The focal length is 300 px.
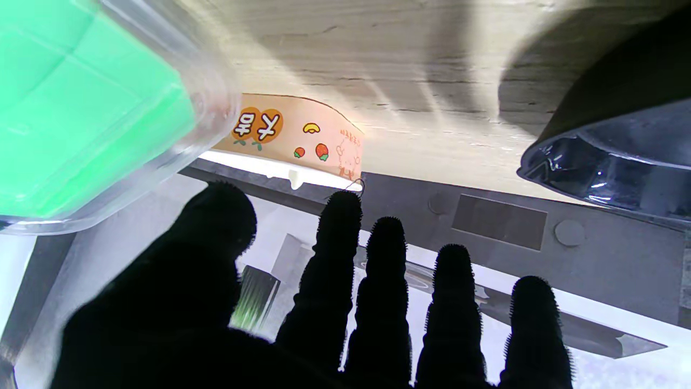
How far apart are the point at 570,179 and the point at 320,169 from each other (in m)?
0.157

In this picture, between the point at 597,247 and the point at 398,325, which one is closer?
the point at 398,325

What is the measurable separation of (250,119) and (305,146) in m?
0.047

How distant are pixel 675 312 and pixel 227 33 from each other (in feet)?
1.810

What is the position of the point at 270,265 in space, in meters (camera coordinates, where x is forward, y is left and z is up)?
(0.583, 0.158, -0.132)

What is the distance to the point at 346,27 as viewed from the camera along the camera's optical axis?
0.121m

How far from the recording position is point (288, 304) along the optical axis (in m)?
0.557

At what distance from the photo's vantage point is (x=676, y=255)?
0.365m

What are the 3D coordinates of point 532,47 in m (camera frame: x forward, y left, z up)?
(0.109, -0.068, 0.056)

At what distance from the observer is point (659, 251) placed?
1.211 feet

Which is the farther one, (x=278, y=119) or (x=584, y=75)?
(x=278, y=119)

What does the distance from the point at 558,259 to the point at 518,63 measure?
0.376 meters

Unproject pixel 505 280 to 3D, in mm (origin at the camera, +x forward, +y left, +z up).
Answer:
(412, -216, -115)

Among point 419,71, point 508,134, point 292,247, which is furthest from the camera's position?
point 292,247

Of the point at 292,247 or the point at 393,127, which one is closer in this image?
the point at 393,127

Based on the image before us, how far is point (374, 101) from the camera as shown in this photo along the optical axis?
18.7 cm

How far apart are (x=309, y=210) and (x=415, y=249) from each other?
0.225 meters

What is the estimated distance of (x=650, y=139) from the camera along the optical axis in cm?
14.9

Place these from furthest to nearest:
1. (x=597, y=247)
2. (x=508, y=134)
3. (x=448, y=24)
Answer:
(x=597, y=247) → (x=508, y=134) → (x=448, y=24)

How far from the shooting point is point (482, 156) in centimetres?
25.0

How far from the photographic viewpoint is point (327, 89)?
184mm

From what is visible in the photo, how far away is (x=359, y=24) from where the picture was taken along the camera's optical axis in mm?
117

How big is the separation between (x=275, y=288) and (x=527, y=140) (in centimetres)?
50.5
